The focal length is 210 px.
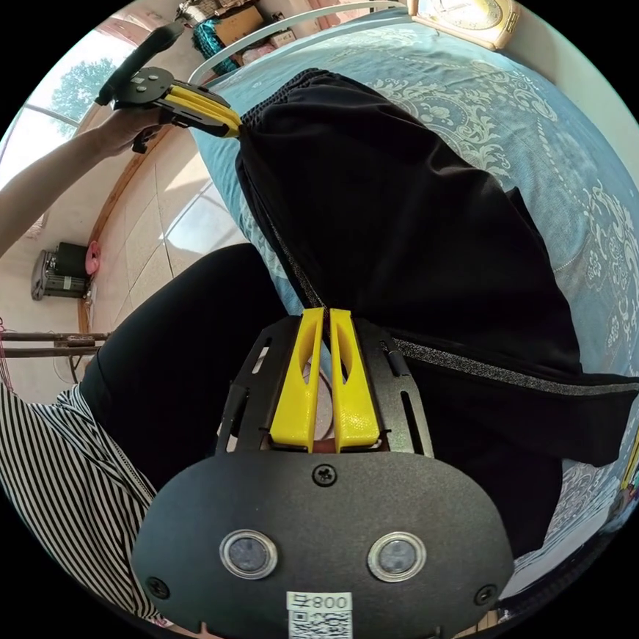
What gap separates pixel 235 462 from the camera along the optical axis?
0.046 meters

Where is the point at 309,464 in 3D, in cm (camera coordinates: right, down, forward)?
(-0.3, 3.8, 4.7)

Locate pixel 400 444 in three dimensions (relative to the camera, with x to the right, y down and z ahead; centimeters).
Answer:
(2.6, 4.1, 5.6)

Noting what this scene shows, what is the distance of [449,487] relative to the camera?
0.038 metres

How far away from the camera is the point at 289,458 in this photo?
4.8cm

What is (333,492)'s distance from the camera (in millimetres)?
41

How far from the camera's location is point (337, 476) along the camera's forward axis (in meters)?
0.044

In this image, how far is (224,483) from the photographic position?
0.133 feet

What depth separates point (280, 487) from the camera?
4.1 cm

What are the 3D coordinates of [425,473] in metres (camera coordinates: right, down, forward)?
(0.029, 0.042, 0.042)

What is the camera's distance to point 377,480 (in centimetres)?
4.2

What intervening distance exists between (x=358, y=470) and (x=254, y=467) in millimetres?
28

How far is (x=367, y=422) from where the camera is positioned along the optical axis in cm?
6.3
